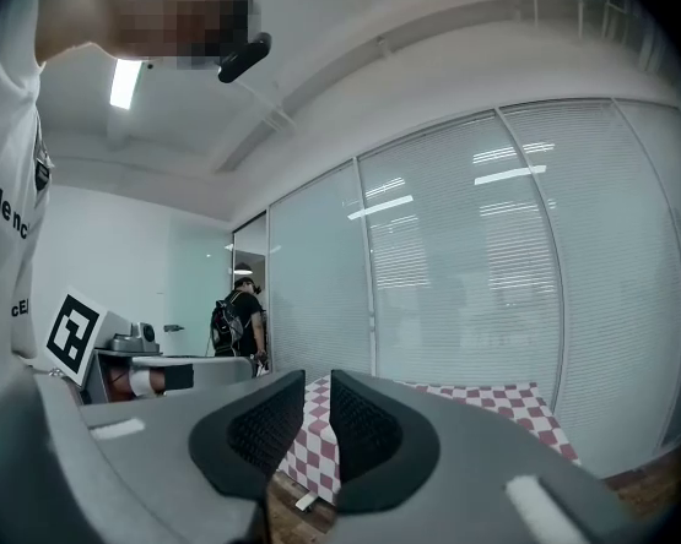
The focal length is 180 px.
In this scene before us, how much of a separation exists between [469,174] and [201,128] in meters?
2.950

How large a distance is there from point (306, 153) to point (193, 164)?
1927 mm

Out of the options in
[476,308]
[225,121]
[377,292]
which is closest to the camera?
[476,308]

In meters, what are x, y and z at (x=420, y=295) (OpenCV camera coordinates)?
(0.479, 0.139, 1.075)

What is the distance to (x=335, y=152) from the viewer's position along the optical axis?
1.519 metres

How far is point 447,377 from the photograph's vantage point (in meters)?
0.908

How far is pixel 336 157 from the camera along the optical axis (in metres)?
1.509

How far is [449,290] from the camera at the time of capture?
0.990 meters

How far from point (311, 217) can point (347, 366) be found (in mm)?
1270

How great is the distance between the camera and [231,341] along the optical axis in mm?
1424

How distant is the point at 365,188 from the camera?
1357 mm

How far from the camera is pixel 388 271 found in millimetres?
1199

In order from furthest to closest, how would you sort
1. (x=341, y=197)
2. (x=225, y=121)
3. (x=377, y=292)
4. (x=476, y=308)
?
(x=225, y=121) > (x=341, y=197) > (x=377, y=292) > (x=476, y=308)

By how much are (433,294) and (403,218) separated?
20.44 inches

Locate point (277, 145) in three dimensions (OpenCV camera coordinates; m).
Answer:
(-0.761, -1.643, 2.051)

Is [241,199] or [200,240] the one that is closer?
[200,240]

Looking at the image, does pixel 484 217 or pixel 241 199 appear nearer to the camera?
pixel 484 217

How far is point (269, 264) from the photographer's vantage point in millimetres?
1865

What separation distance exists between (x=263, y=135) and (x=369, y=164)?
192.9 cm

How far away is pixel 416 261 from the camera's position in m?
1.114

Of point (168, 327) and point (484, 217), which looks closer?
point (484, 217)

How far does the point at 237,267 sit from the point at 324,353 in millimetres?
1863

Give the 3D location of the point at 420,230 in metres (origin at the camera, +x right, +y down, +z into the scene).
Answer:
(0.498, -0.257, 1.119)
